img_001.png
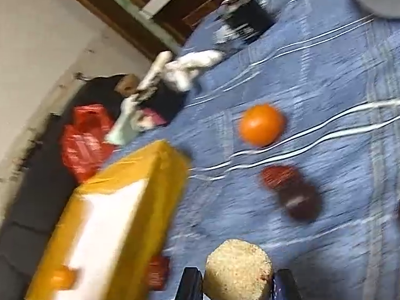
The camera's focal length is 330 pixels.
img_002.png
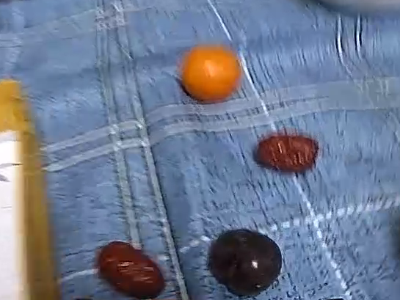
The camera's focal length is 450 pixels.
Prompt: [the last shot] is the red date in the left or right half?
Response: Left

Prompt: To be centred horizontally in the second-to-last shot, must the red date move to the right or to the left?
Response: Left

